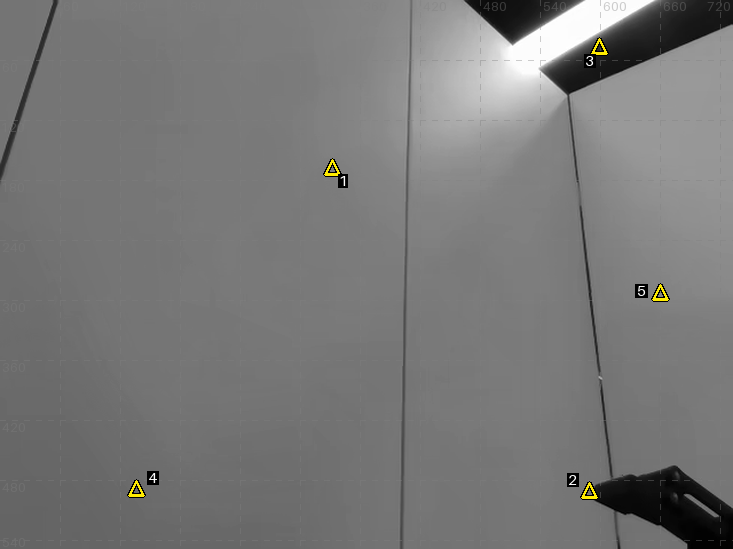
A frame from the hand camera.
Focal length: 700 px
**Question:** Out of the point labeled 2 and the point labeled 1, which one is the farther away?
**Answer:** point labeled 2

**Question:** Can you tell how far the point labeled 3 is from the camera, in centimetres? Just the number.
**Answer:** 279.4

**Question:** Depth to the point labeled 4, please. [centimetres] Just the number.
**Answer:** 45.7

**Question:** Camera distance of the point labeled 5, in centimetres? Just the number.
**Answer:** 97.0

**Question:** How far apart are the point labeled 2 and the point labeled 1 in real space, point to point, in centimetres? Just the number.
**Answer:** 52.4

